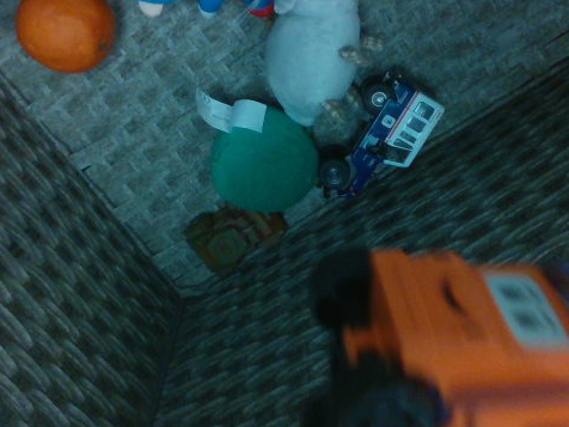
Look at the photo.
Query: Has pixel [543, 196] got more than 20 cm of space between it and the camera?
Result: yes
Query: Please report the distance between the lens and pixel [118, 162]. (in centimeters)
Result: It's about 63.9 cm away.
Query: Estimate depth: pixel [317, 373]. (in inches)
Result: It's 18.2 in away.
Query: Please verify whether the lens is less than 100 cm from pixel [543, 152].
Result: yes
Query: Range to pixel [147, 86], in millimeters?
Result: 616 mm or so.
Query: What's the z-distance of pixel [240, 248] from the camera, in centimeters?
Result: Depth: 62.9 cm.
